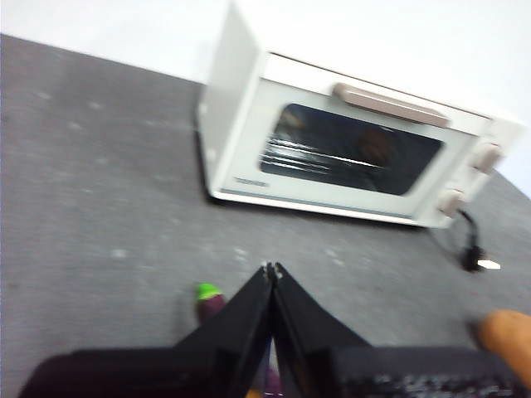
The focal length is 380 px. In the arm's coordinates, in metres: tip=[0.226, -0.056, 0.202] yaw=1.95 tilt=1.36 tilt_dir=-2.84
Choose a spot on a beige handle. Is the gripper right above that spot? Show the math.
Beige handle: pixel (357, 97)
Spot straight below the gripper: below the picture
Gap right in the picture ≈ 0.083 m
Gap up in the picture ≈ 0.264 m
Picture right, in the arm's axes = (cos(yaw), sin(yaw)) = (cos(1.95), sin(1.95)) = (-0.370, 0.929)
Picture up, in the arm's axes = (-sin(yaw), cos(yaw)) = (-0.929, -0.370)
Move = gap right × picture right + gap up × picture up = 0.083 × (-0.370, 0.929) + 0.264 × (-0.929, -0.370) = (-0.276, -0.021) m
Goal = tip + move = (0.226, -0.056) + (-0.276, -0.021) = (-0.050, -0.077) m
Length of the move = √((-0.276)² + (-0.021)²) = 0.277 m
Lined up (within 0.02 m)? 0.277 ≥ 0.02, so no
